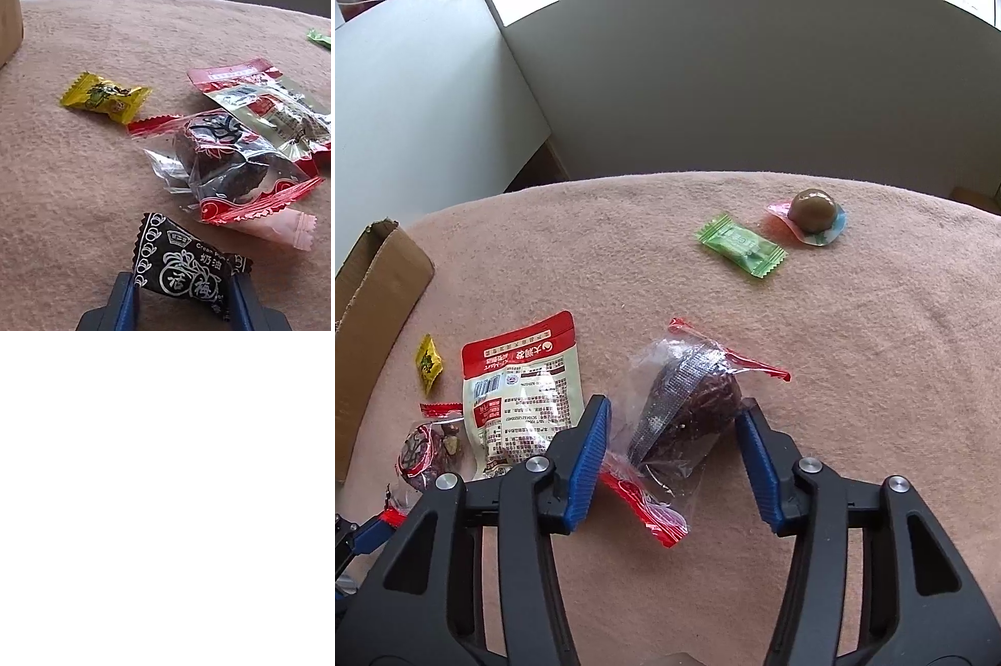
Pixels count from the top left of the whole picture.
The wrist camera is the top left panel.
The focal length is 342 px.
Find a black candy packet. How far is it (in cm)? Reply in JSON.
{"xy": [184, 269], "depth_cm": 11.3}
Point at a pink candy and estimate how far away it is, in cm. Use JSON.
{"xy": [290, 227], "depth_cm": 13.6}
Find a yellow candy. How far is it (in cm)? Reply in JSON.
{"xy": [104, 95], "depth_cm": 17.5}
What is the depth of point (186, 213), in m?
0.145
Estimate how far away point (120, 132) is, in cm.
17.1
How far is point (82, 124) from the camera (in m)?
0.171
